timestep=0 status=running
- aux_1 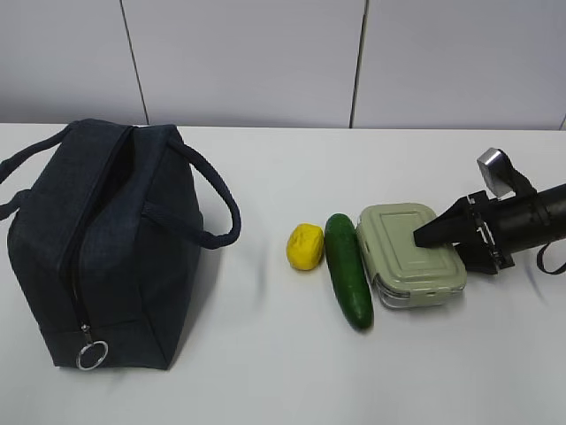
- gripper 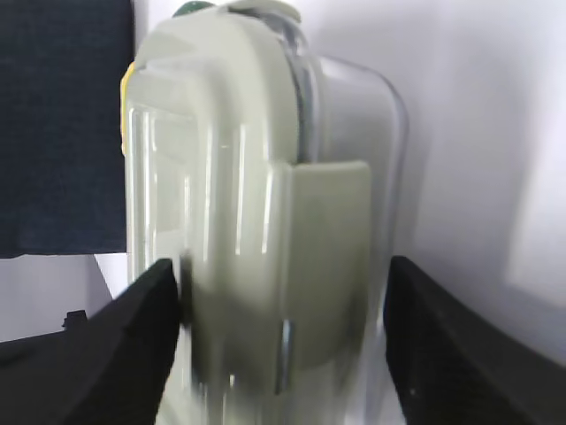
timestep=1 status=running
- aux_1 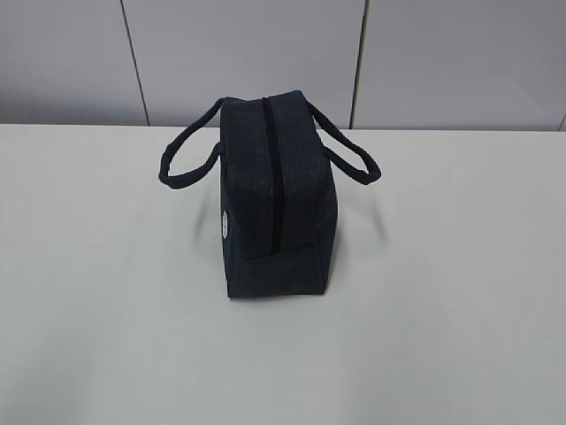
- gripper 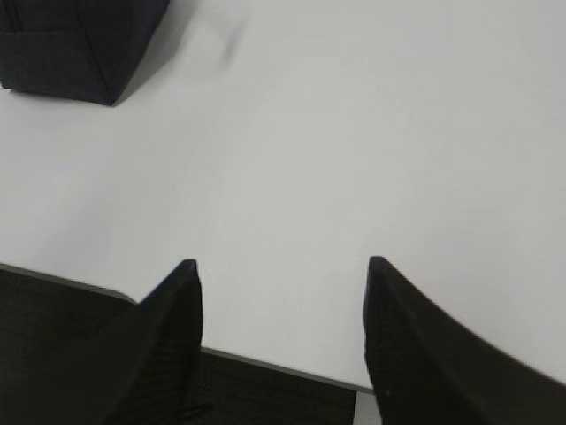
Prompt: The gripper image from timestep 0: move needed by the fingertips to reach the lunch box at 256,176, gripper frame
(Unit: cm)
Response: Left 0.5 cm, then up 4.3 cm, then back 2.3 cm

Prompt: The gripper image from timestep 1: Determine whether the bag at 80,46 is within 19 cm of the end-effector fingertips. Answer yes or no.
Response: No

